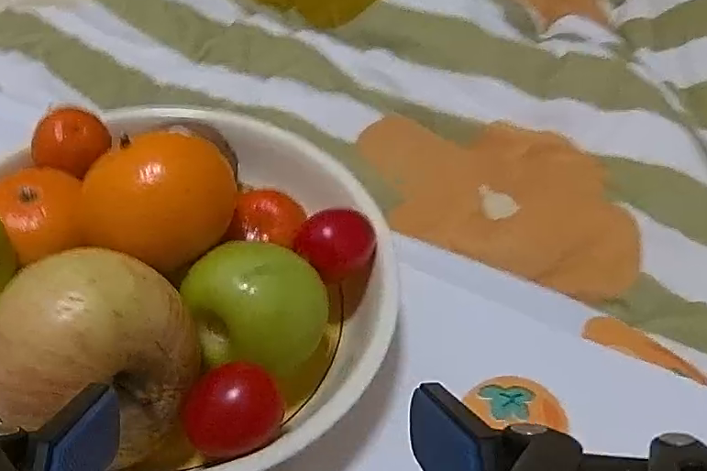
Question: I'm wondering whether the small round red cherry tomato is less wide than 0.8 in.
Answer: No.

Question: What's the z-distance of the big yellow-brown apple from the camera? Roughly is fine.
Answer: 7 in.

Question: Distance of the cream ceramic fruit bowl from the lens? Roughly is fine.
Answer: 9 in.

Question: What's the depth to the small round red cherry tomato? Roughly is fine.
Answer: 8 in.

